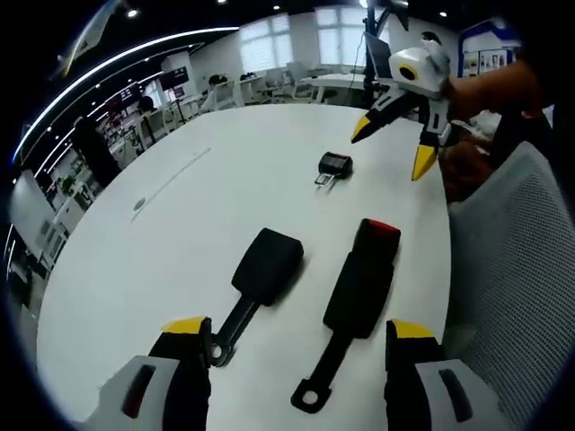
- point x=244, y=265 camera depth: 7.3in.
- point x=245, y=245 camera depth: 9.2in.
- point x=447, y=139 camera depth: 6.3in.
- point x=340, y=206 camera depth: 10.3in.
